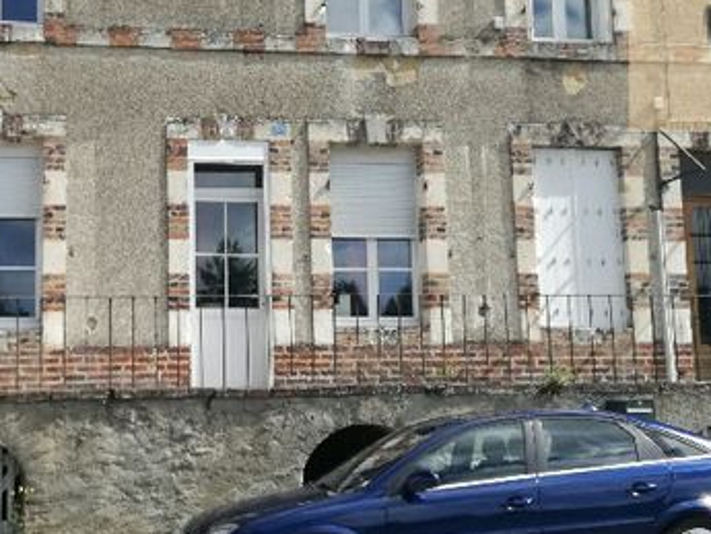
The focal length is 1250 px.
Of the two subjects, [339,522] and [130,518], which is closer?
[339,522]

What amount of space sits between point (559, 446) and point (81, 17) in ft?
21.3

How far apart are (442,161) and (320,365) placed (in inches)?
95.6

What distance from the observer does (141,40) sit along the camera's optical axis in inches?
480

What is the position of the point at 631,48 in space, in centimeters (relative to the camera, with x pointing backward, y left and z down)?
(-1357, -290, -232)

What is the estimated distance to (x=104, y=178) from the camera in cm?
1194

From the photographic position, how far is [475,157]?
511 inches

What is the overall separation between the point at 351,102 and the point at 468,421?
16.4 feet

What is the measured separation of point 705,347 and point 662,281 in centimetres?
92

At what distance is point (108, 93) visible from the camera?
475 inches

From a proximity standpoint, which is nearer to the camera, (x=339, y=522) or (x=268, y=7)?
(x=339, y=522)

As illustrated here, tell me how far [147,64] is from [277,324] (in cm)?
287

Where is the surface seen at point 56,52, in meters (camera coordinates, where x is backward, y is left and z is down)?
(-11.97, 2.92, -2.10)

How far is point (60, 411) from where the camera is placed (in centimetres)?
994

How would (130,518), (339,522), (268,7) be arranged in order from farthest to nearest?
(268,7) → (130,518) → (339,522)

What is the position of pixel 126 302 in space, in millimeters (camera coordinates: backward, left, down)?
(-11859, 2189, 340)

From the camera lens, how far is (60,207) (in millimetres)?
11742

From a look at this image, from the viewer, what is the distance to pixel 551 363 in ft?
42.5

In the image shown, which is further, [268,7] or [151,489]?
[268,7]

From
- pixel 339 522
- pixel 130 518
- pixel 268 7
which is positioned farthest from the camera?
pixel 268 7

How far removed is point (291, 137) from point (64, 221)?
7.92 feet

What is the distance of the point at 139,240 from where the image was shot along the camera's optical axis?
11956 millimetres

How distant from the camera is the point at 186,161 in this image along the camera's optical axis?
1216 cm
